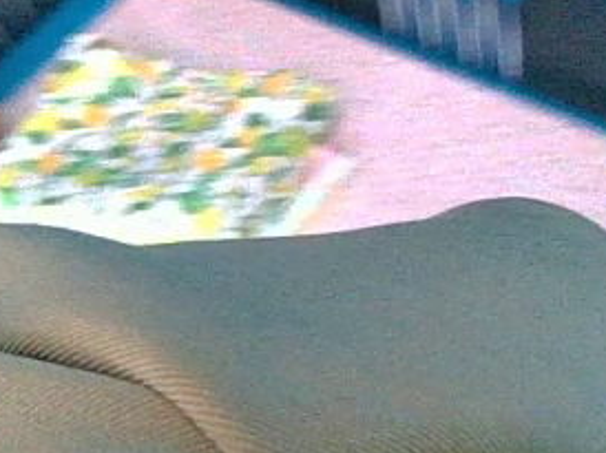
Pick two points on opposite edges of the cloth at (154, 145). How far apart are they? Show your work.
True span ≈ 25.3 cm
Opposite edges: (20, 124), (339, 176)
Span in the image = sqrt((339 - 20)^2 + (176 - 124)^2) = 323 px
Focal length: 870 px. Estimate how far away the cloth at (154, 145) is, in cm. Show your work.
Depth = focal length * true span / span in the image = 870 * 25.3 / 323 = 68.1 cm
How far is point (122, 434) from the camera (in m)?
0.075
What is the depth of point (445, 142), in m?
0.644
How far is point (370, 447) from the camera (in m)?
0.077
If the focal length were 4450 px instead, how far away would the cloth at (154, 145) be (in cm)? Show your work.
Depth = focal length * true span / span in the image = 4450 * 25.3 / 323 = 348.6 cm
